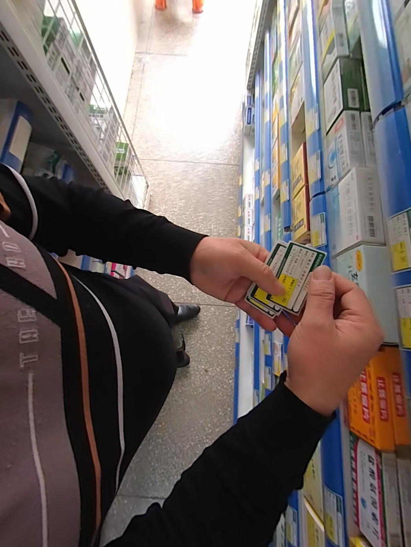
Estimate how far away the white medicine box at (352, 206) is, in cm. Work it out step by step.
Endpoints: (354, 167), (364, 243)
Real span ≈ 14.0 cm
Span in pixels = √((364 − 354)² + (243 − 167)²) = 77 px
Focal length ≈ 230 px
Depth = focal length × real span / span in pixels = 230 × 14.0 / 77 = 41.8 cm
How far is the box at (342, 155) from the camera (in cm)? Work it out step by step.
Endpoints: (358, 111), (326, 191)
Real span ≈ 16.9 cm
Span in pixels = √((358 − 326)² + (191 − 111)²) = 86 px
Depth = focal length × real span / span in pixels = 230 × 16.9 / 86 = 45.2 cm
